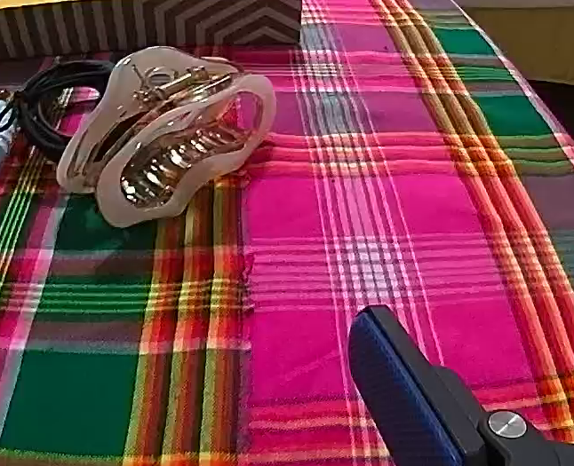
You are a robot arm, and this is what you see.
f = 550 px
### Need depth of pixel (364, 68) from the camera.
~28.7 cm

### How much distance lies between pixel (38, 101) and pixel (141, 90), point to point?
~5.6 cm

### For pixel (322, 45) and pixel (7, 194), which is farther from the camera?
pixel (322, 45)

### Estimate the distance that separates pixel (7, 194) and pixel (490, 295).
~18.9 cm

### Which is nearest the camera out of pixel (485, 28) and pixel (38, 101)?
pixel (38, 101)

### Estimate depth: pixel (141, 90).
~18.7 cm

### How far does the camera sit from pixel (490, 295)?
~18.6 cm

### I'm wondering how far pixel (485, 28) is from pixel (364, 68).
~61.4 cm

